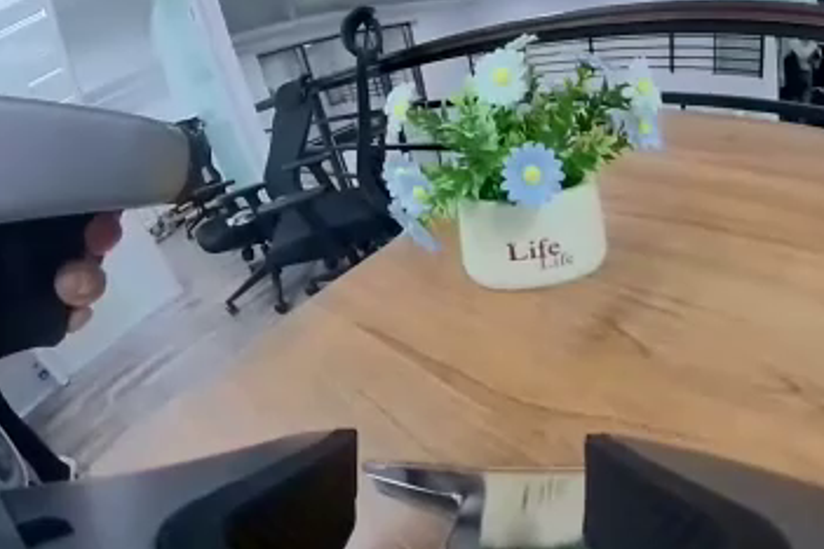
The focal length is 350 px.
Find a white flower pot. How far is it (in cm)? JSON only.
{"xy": [531, 238], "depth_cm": 25.4}
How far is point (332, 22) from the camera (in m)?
4.265
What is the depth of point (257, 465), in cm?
6.1
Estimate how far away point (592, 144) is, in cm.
21.6
